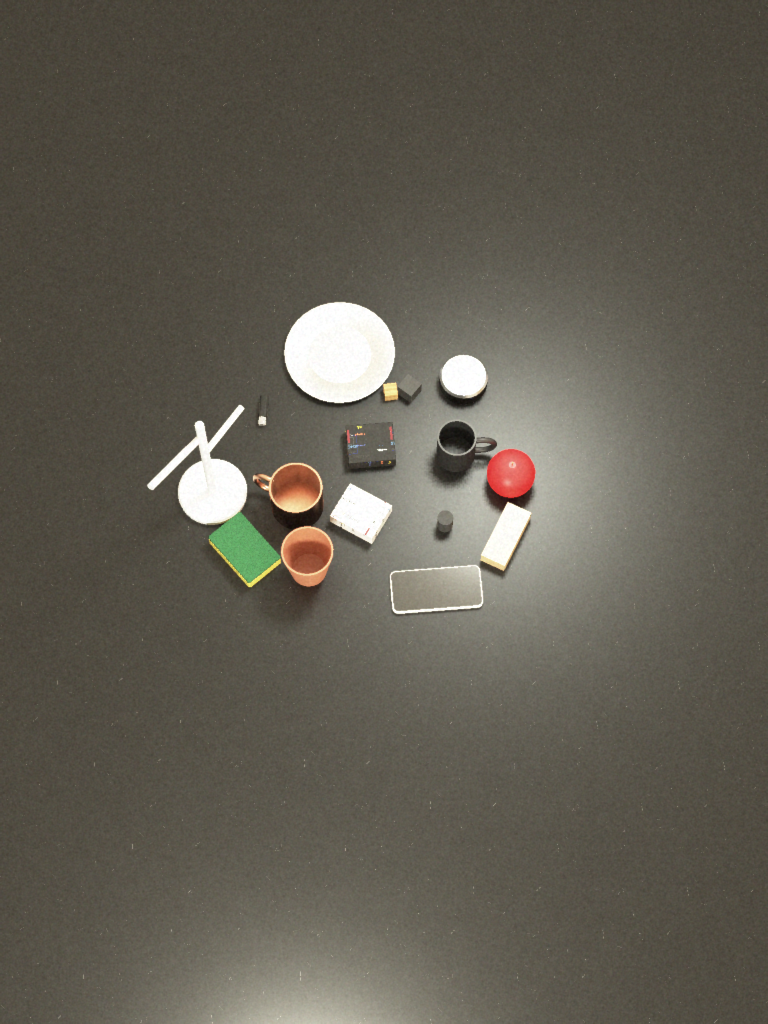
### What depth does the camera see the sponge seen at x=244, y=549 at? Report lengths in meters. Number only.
3.68

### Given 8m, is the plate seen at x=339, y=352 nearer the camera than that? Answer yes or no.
Yes.

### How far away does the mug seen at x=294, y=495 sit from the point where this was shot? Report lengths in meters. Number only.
3.74

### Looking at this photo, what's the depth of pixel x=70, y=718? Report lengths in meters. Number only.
3.60

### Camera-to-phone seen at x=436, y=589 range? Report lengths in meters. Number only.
3.68

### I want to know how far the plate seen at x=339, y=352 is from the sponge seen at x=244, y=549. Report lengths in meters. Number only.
0.41

